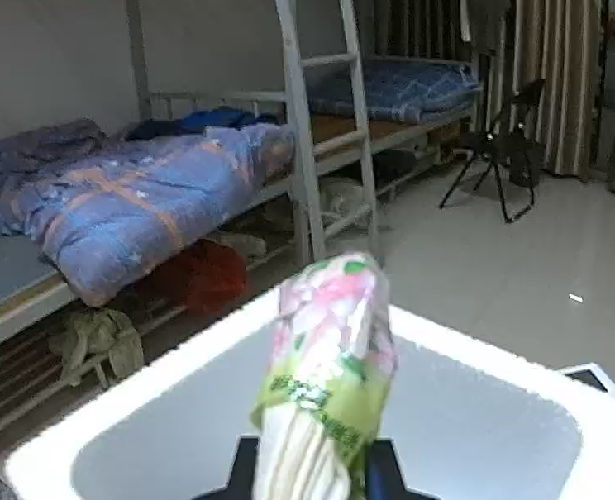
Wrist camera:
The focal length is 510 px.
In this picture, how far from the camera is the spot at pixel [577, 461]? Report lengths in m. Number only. 0.145
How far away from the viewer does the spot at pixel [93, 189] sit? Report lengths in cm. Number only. 124.9
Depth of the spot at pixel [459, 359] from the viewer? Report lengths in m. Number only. 0.198
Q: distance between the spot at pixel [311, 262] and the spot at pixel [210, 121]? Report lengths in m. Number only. 0.708
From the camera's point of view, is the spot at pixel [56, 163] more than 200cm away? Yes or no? no
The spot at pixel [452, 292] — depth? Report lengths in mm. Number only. 1947
